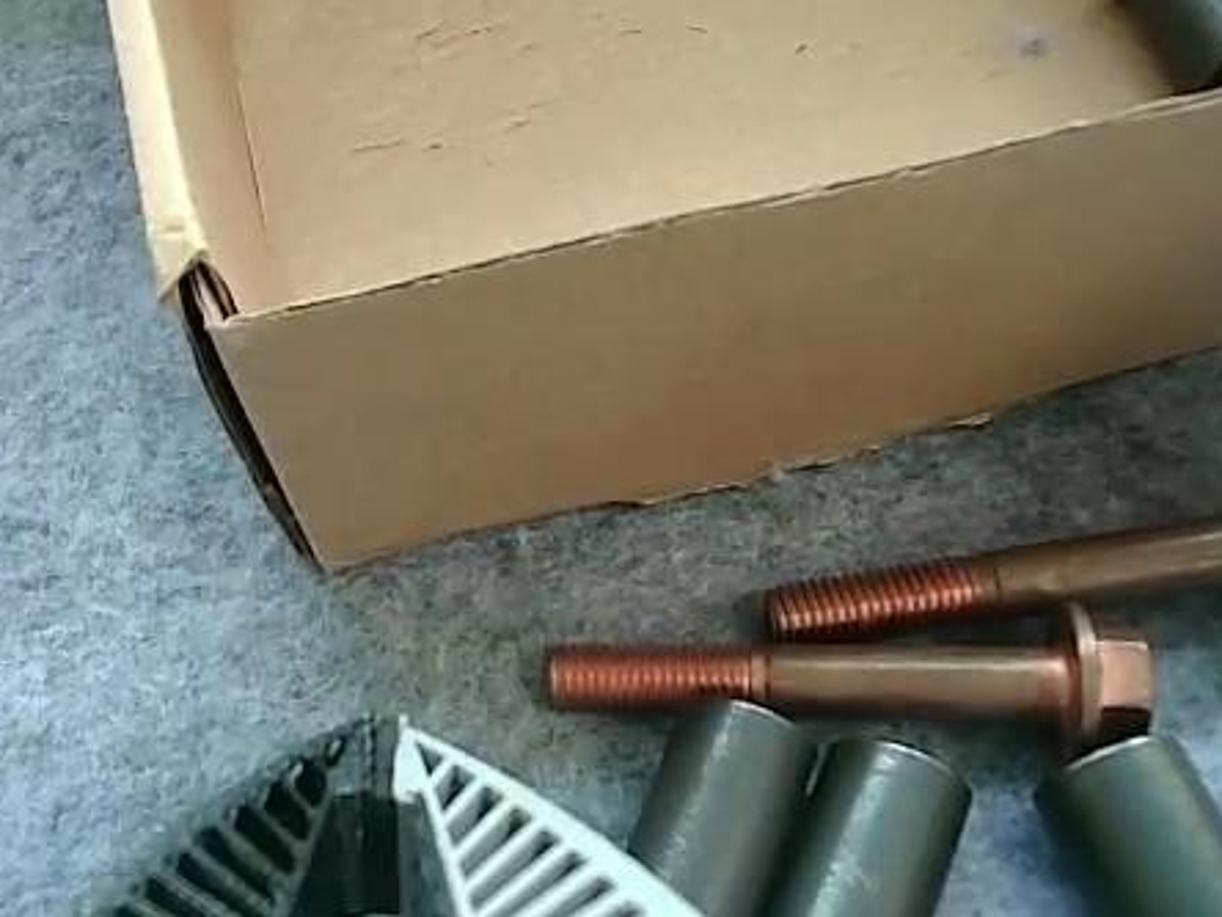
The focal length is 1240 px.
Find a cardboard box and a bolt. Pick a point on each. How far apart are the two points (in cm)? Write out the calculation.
Cardboard box: at (549, 207), depth ≈ 21.1 cm
Bolt: at (1083, 684), depth ≈ 14.5 cm
Difference across the image ≈ 9.4 cm
Depth difference = 21.1 - 14.5 = 6.6 cm
Total distance = √(difference across the image² + depth difference²) = √(9.4² + 6.6²) = 11.5 cm
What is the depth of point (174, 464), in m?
0.20
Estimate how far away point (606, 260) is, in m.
0.13
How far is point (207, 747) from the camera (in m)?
0.17
